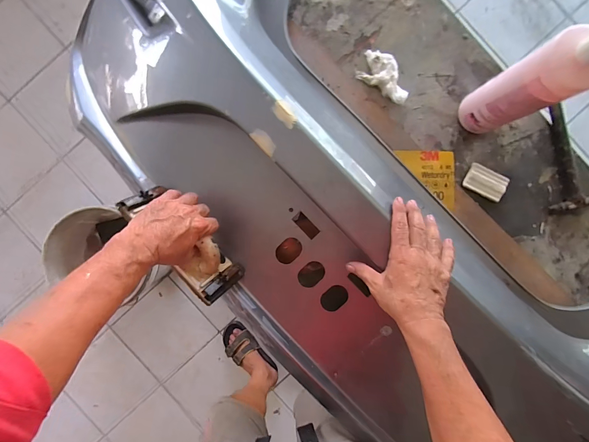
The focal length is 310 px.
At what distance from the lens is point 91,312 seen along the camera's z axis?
1.078ft

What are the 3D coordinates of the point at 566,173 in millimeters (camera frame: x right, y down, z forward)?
(509, -90, 585)

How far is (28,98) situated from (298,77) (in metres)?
1.227

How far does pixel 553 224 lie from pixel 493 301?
0.232m

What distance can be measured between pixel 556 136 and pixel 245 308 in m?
0.653

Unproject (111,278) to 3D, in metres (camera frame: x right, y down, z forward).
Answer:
(-0.209, 0.066, 0.356)

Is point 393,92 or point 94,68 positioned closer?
point 393,92

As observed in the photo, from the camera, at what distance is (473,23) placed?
1175 millimetres

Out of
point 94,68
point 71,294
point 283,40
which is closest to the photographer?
point 71,294

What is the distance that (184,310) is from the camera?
3.885 ft

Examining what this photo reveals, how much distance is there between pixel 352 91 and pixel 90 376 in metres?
1.325

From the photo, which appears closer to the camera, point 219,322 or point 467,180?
point 467,180

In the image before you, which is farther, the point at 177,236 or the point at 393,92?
the point at 393,92

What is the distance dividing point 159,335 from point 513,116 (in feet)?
4.152

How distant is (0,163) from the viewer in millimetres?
1177

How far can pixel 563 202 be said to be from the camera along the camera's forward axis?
1.917ft

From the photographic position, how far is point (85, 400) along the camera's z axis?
1.163 meters

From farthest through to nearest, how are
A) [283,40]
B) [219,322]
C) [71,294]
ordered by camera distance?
[219,322]
[283,40]
[71,294]

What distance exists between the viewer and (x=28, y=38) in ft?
3.883

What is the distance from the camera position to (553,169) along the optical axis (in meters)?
0.594

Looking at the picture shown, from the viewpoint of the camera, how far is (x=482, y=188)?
588 mm

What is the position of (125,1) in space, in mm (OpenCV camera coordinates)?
(-330, -429, 608)

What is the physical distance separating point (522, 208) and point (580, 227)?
0.387ft
